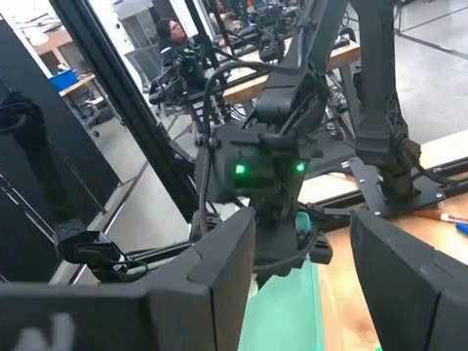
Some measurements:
The approach depth from the fingertips to the teal tray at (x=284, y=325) is about 261 millimeters.
In the camera picture, the jaws need to travel toward the teal tray by going down.
